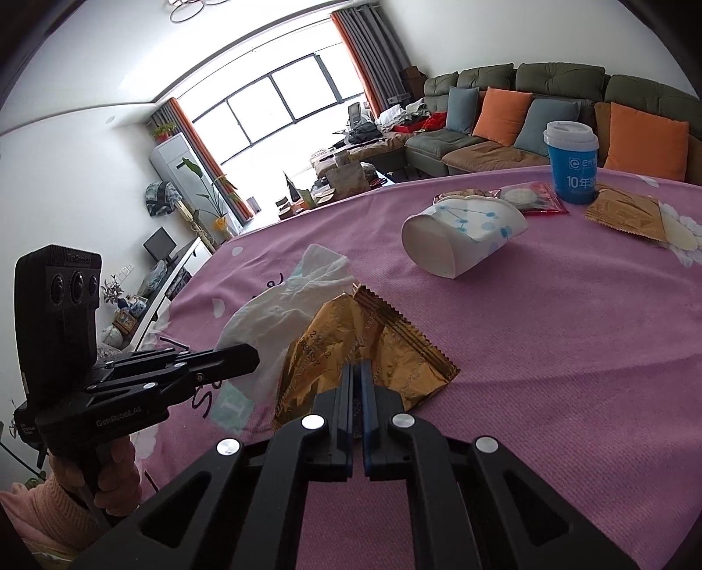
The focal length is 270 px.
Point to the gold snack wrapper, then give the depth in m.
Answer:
[360, 347], 0.124 m

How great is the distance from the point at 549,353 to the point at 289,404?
0.437 ft

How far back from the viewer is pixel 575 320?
0.112 m

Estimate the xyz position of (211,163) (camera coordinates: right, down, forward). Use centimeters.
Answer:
(-184.9, -182.0, 279.1)

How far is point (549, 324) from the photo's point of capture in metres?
0.120

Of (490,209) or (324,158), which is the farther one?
(324,158)

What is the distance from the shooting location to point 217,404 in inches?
7.12

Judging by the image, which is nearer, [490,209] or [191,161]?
[490,209]

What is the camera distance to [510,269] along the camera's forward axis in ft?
0.517

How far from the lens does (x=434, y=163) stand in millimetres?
1533

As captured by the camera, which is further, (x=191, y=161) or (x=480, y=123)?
(x=191, y=161)

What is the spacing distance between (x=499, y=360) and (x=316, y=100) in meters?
4.933

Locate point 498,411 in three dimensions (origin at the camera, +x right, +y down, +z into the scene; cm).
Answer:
(6.6, 4.9, 10.4)

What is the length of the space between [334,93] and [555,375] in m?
4.930

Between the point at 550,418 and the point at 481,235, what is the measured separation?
11.0 cm

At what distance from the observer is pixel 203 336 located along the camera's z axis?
0.854 feet

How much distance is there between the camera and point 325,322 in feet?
0.424

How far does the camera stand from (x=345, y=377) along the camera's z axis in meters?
0.099
